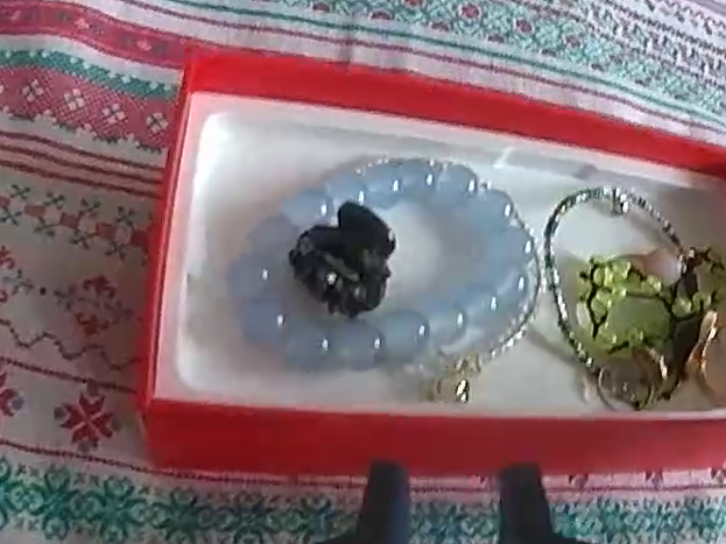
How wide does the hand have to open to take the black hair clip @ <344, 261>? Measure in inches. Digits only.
0.9

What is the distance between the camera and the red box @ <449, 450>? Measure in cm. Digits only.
16.7

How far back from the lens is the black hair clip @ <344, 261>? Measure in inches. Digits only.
6.4

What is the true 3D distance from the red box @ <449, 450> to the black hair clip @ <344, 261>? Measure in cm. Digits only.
5.0

